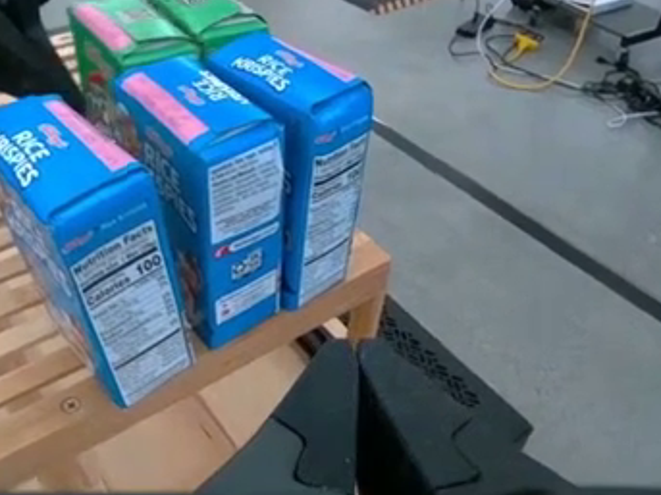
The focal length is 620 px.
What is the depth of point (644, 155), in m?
2.336
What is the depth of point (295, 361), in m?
0.524
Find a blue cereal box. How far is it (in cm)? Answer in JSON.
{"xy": [74, 187], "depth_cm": 21.2}
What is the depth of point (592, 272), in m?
1.856
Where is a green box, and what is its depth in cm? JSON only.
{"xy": [197, 6], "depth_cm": 32.5}
